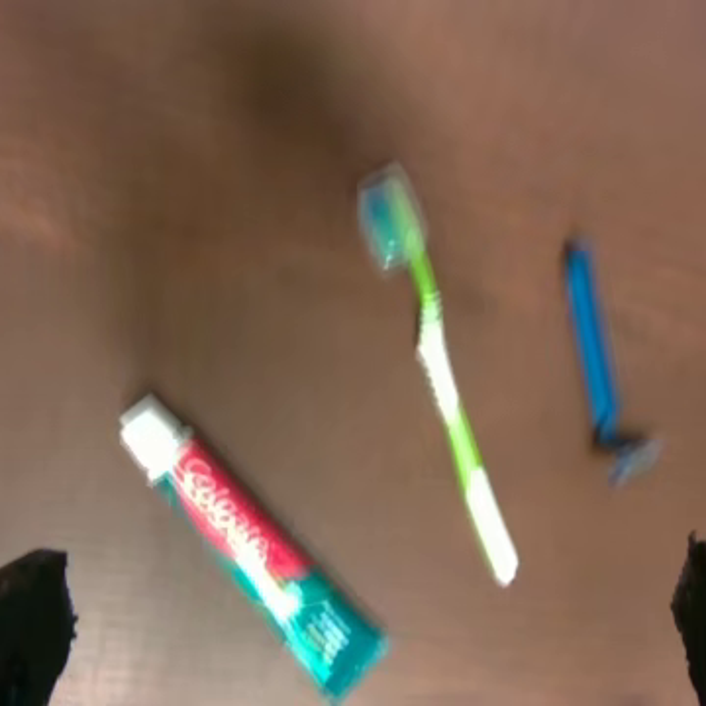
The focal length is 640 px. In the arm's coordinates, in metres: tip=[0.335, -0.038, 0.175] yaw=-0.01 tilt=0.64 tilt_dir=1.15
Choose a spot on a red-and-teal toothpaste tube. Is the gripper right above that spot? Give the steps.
Red-and-teal toothpaste tube: at (338, 644)
Going straight down, the gripper lands at: (235, 486)
Gap right in the picture ≈ 0.044 m
Gap up in the picture ≈ -0.065 m
Picture right, in the arm's axes = (cos(yaw), sin(yaw)) = (cos(-0.01), sin(-0.01)) = (1.000, -0.010)
Picture up, in the arm's axes = (-sin(yaw), cos(yaw)) = (0.010, 1.000)
Move = gap right · picture right + gap up · picture up = 0.044 · (1.000, -0.010) + (-0.065) · (0.010, 1.000) = (0.043, -0.065) m
Goal = tip + move = (0.335, -0.038) + (0.043, -0.065) = (0.378, -0.103) m
Length of the move = √(0.043² + (-0.065)²) = 0.078 m
Lined up (within 0.02 m)? 0.078 ≥ 0.02, so no
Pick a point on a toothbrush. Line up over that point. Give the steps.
Toothbrush: at (385, 202)
Going straight down, the gripper lands at: (235, 486)
Gap right in the picture ≈ 0.064 m
Gap up in the picture ≈ 0.129 m
Picture right, in the arm's axes = (cos(yaw), sin(yaw)) = (cos(-0.01), sin(-0.01)) = (1.000, -0.010)
Picture up, in the arm's axes = (-sin(yaw), cos(yaw)) = (0.010, 1.000)
Move = gap right · picture right + gap up · picture up = 0.064 · (1.000, -0.010) + 0.129 · (0.010, 1.000) = (0.065, 0.128) m
Goal = tip + move = (0.335, -0.038) + (0.065, 0.128) = (0.400, 0.090) m
Length of the move = √(0.065² + 0.128²) = 0.144 m
Lined up before moving (within 0.02 m)? 0.144 ≥ 0.02, so no
